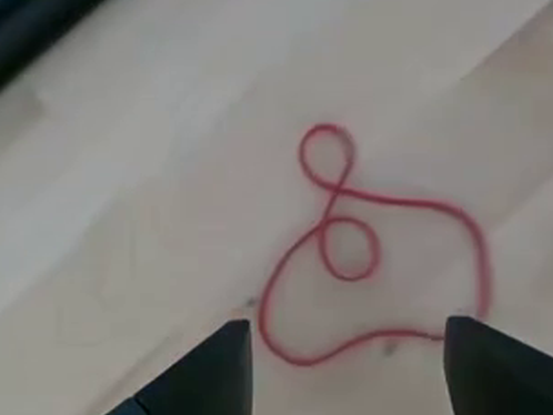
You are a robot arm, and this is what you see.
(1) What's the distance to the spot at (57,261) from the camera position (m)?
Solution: about 0.221 metres
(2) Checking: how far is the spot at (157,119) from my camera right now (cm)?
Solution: about 22.6 centimetres
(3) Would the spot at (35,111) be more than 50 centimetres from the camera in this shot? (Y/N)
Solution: N
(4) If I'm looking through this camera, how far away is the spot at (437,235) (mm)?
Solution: about 211 millimetres
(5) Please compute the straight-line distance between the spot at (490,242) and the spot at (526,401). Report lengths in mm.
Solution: about 144 millimetres
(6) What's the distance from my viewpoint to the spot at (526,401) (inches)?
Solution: about 2.9 inches
